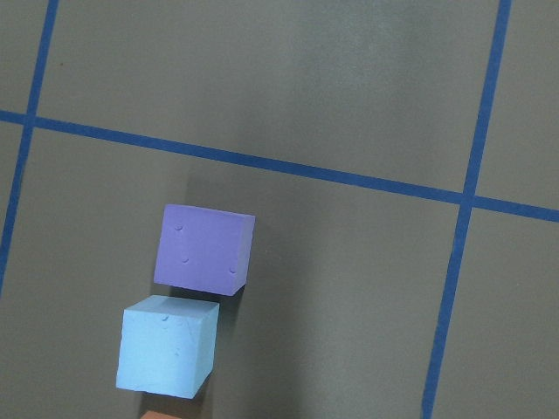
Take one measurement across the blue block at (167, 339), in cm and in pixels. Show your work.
True span ≈ 7.7 cm
Endpoints: (162, 393), (172, 297)
Span in pixels = sqrt((172 - 162)^2 + (393 - 297)^2) = 97 px
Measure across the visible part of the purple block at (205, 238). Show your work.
True span ≈ 6.0 cm
Endpoints: (198, 289), (210, 209)
Span in pixels = sqrt((210 - 198)^2 + (289 - 209)^2) = 81 px
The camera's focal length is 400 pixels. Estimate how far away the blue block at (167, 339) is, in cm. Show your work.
Distance = focal length * true span / span in pixels = 400 * 7.7 / 97 = 31.8 cm
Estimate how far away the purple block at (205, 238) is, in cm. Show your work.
Distance = focal length * true span / span in pixels = 400 * 6.0 / 81 = 29.6 cm
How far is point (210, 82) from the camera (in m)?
0.360
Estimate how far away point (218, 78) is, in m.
0.359
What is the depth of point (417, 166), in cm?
34.7
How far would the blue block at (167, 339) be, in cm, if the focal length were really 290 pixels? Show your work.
Distance = focal length * true span / span in pixels = 290 * 7.7 / 97 = 23.0 cm
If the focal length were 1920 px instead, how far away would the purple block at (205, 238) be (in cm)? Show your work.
Distance = focal length * true span / span in pixels = 1920 * 6.0 / 81 = 142.2 cm
